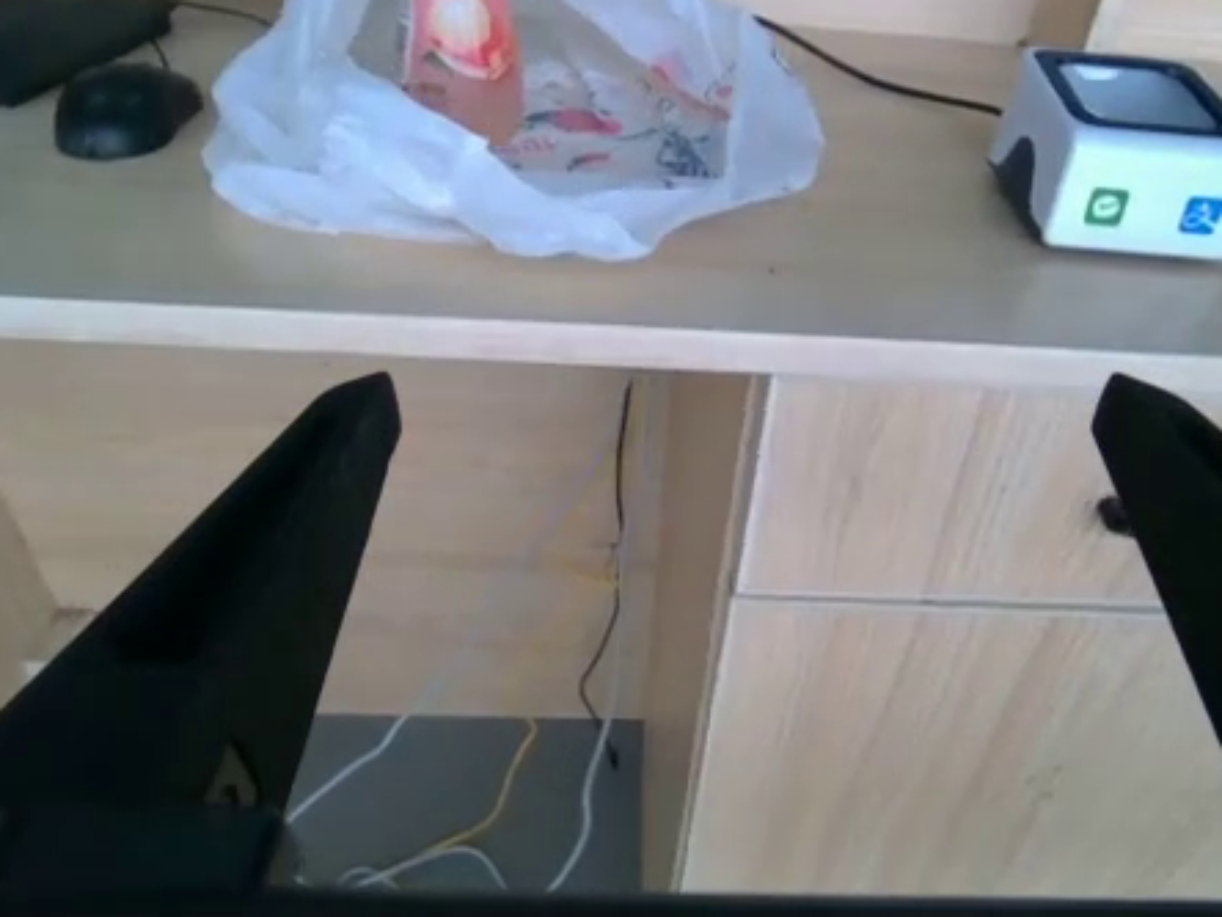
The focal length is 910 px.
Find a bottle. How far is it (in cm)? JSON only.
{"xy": [463, 48], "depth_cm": 44.3}
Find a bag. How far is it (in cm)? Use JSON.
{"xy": [672, 133], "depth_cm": 49.9}
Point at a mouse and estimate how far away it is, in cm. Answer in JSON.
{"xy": [127, 103], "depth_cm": 44.2}
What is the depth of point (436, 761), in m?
1.177
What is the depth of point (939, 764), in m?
0.522
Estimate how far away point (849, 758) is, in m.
0.518
